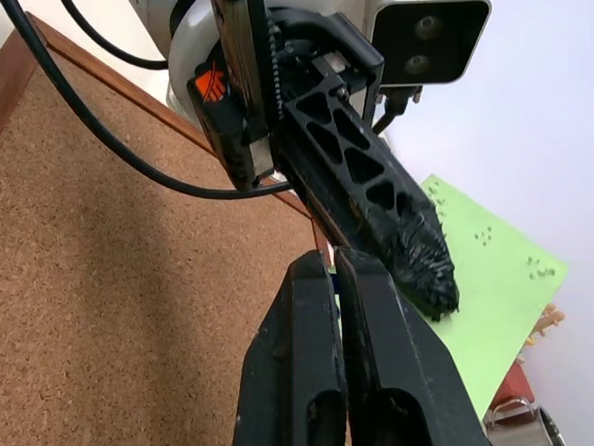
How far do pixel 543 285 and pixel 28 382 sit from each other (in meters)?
0.178

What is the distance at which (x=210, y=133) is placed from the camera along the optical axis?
12.9 centimetres

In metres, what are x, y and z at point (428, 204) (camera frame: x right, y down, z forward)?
(0.034, -0.005, 0.107)

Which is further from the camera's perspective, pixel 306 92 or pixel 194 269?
pixel 194 269

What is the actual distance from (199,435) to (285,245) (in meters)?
0.180

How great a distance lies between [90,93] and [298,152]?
0.197 m

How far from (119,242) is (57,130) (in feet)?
0.231

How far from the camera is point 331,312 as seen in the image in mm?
72

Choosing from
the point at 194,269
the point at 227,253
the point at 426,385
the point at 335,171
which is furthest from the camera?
the point at 227,253

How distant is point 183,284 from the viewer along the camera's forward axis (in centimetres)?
24.0

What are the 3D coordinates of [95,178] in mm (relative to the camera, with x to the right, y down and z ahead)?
(-111, -25, 227)

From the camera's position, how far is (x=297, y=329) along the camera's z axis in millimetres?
68

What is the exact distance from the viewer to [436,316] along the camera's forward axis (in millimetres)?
107

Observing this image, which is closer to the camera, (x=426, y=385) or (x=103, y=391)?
(x=426, y=385)

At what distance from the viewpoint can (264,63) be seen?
0.348 ft

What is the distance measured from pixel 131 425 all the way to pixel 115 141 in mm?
121

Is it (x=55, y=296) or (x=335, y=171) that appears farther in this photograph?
(x=55, y=296)

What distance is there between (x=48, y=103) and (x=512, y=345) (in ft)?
0.809

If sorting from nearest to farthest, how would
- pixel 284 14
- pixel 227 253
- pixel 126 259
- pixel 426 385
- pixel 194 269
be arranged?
1. pixel 426 385
2. pixel 284 14
3. pixel 126 259
4. pixel 194 269
5. pixel 227 253

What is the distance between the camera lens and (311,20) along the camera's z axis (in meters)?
0.131

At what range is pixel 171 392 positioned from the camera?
199 millimetres

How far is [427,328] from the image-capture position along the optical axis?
0.072 meters

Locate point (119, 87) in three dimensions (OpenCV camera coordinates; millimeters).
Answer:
(-121, -92, 280)
